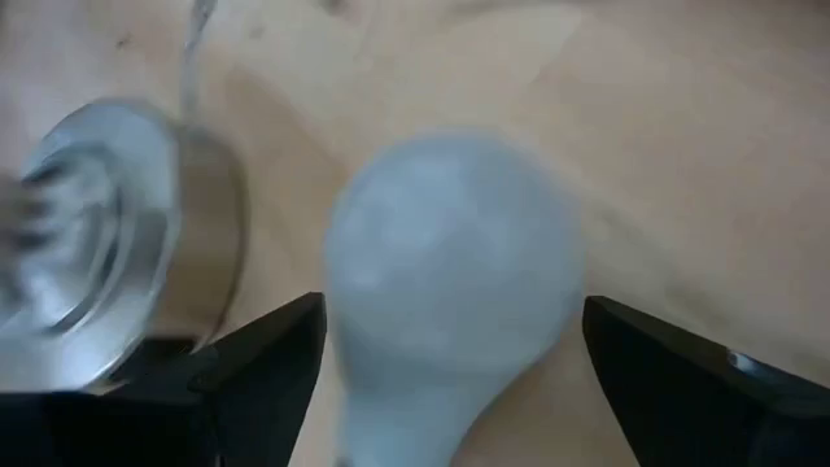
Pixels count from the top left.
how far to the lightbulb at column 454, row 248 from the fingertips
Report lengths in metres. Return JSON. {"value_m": 0.027}
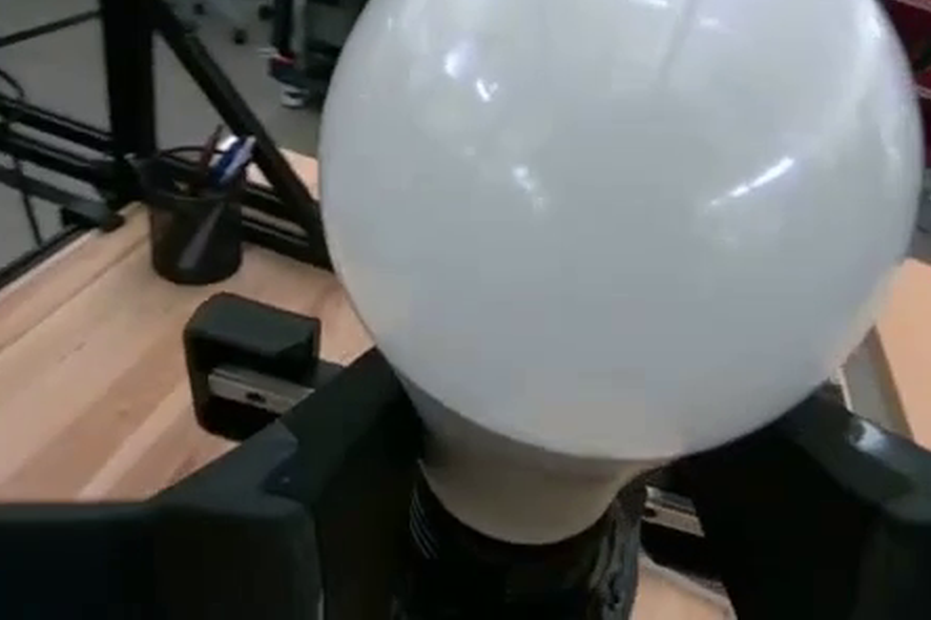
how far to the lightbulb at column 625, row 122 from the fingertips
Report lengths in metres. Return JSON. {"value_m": 0.057}
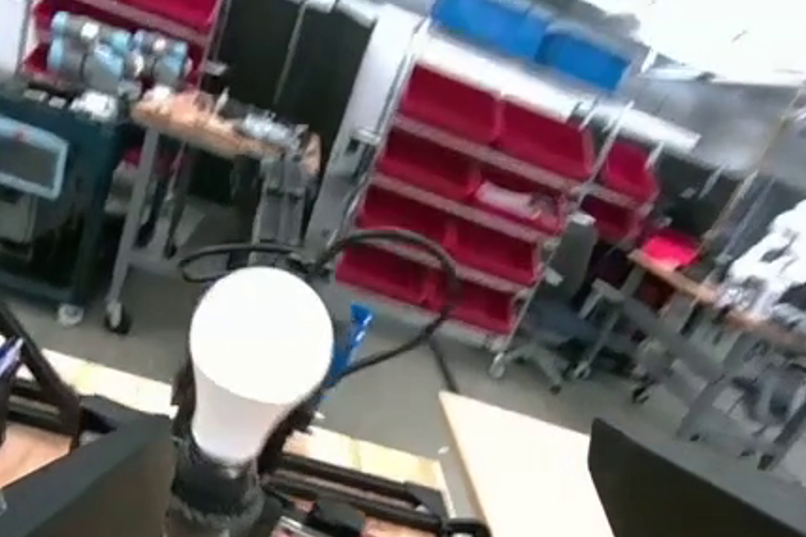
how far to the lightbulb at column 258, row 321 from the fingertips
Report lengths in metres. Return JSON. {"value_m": 0.140}
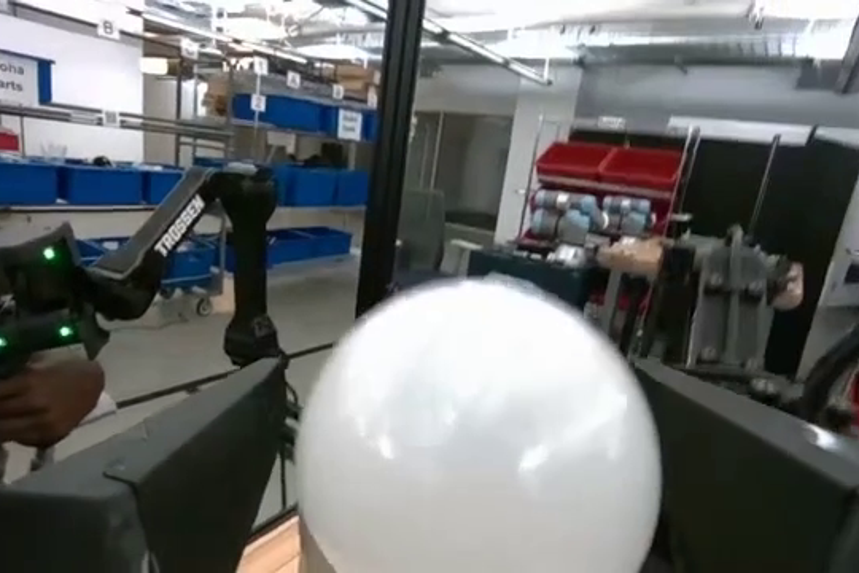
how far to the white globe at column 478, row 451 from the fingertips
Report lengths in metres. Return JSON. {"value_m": 0.035}
